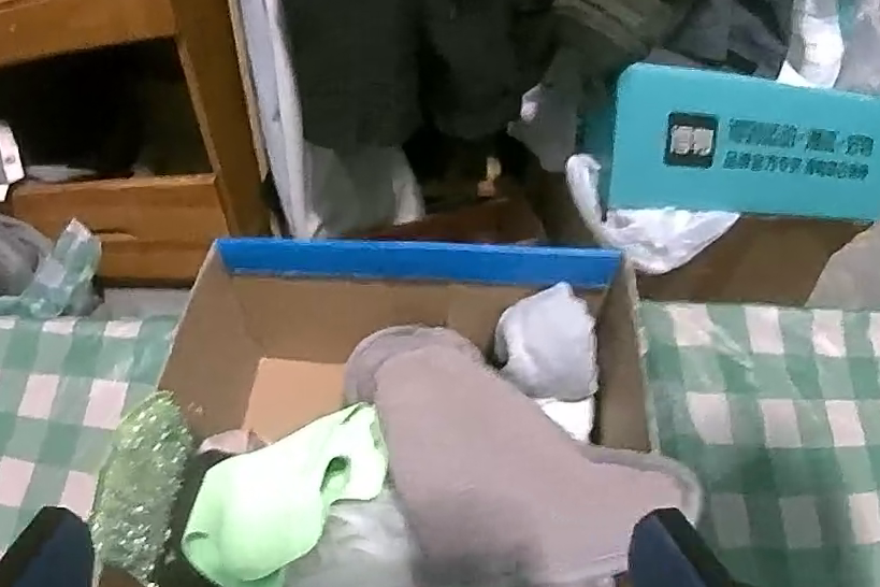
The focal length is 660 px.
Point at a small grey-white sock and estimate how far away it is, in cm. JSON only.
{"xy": [549, 330], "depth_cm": 31.7}
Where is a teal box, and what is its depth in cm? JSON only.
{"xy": [748, 147], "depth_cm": 51.1}
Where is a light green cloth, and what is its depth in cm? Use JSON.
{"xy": [275, 502], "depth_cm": 24.3}
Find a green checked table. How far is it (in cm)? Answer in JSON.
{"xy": [845, 459], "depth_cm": 33.8}
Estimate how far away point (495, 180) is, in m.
0.903
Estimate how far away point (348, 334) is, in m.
0.397
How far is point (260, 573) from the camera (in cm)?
23.3
